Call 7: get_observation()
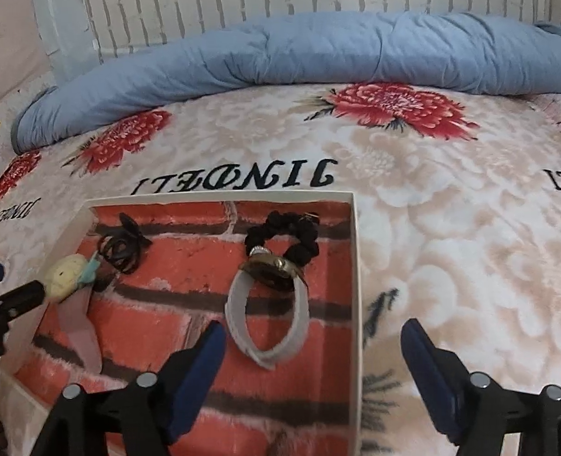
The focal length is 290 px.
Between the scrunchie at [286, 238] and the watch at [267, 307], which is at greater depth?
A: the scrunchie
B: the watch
A
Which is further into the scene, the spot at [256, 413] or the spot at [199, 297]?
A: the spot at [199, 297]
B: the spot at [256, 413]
A
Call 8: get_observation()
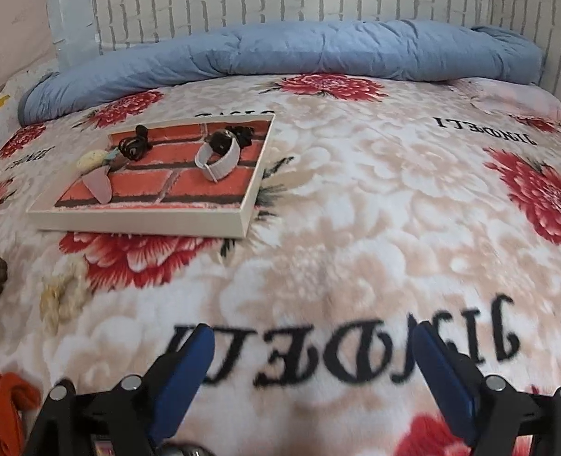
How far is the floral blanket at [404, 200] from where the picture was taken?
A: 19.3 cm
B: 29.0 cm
B
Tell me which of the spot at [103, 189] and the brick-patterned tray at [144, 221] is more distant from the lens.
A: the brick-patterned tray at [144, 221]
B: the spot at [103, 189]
B
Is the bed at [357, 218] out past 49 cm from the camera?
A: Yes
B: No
B
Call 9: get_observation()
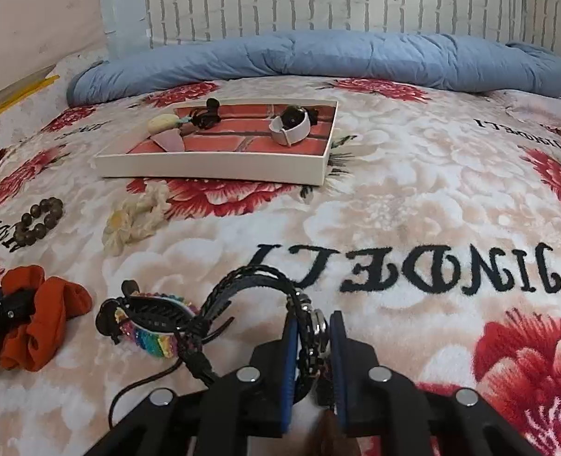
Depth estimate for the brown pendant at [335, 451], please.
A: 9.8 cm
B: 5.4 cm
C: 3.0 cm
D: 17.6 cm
A
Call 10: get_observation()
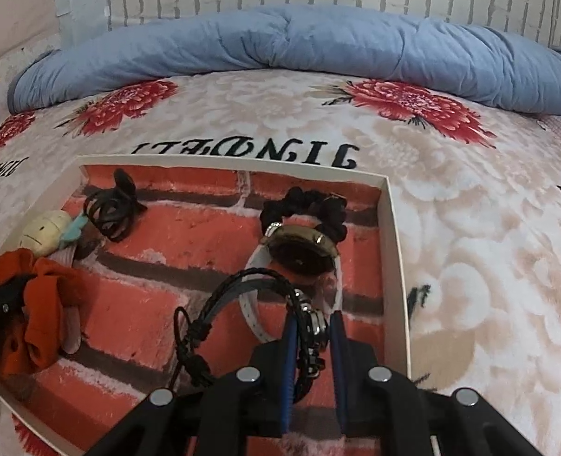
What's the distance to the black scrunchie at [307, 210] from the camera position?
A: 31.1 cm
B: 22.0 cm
B
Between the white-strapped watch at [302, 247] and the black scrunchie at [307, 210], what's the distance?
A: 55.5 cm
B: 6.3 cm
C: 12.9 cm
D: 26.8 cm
B
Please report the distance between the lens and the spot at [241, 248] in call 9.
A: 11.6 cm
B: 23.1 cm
B
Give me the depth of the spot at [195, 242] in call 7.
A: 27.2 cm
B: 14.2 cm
A
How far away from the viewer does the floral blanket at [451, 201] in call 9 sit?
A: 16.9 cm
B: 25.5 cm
B
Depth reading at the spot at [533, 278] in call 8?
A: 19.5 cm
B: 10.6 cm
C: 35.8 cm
A
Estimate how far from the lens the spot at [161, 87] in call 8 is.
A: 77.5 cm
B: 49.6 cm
A
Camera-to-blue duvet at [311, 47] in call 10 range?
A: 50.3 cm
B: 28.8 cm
A
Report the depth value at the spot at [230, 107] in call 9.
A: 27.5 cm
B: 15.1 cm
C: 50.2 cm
C
